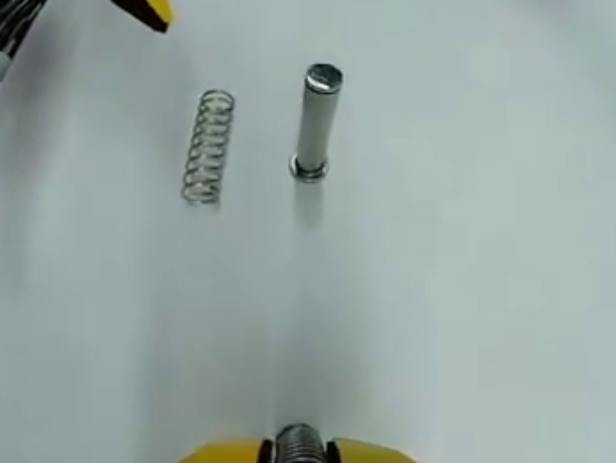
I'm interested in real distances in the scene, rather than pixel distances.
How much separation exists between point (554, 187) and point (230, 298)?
188 mm

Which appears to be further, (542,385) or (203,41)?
(203,41)

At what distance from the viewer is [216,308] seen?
138mm

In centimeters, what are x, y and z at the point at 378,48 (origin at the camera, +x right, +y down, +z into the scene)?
(4.4, -11.4, 21.1)

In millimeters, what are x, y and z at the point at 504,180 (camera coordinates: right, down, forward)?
(104, -30, 181)

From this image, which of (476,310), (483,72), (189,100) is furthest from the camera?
(483,72)

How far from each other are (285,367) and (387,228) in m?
0.072

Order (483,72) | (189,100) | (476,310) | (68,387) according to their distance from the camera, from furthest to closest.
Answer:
(483,72) > (189,100) > (476,310) > (68,387)

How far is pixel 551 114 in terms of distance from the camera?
0.214 metres

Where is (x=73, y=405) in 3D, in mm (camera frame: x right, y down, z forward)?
(-92, 65, 115)

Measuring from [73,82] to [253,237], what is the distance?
0.505 ft

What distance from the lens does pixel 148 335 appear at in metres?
0.131

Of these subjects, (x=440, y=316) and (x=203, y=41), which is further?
(x=203, y=41)

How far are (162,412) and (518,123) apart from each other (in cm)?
24.5

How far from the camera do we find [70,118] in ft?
0.562

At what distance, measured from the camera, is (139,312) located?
0.134m

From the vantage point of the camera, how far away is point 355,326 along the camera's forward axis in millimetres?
141

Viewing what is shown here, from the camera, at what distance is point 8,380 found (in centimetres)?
11.4

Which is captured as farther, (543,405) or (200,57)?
(200,57)

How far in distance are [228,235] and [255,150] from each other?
0.044m

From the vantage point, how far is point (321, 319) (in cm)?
14.1

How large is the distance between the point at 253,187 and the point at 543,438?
175 millimetres

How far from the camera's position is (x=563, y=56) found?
0.250 metres
